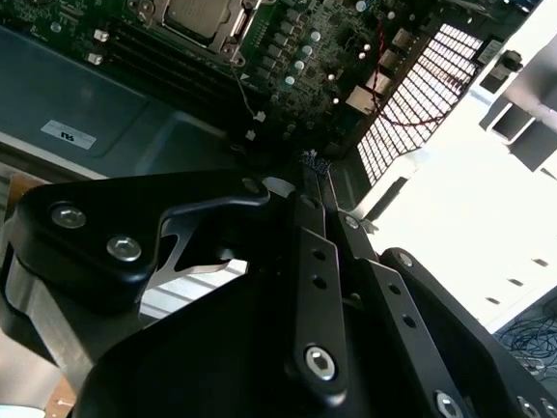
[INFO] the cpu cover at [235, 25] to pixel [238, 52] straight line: 2.3 centimeters
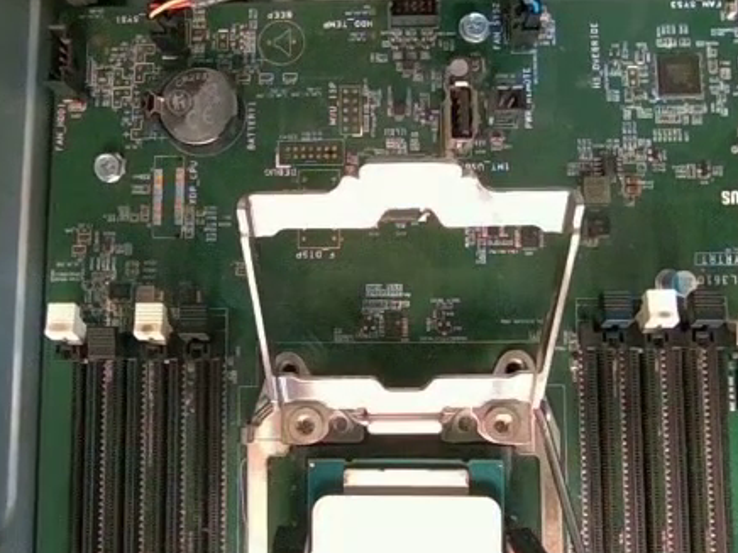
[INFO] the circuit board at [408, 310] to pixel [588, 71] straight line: 7.7 centimeters
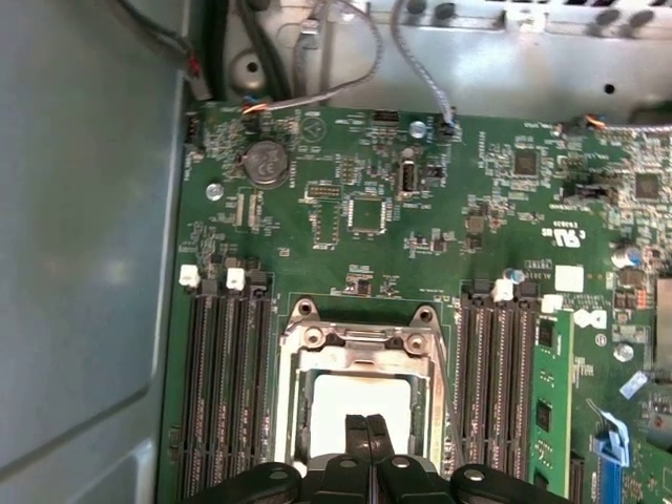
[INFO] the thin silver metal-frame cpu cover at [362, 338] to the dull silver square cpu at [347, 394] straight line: 2.5 centimeters
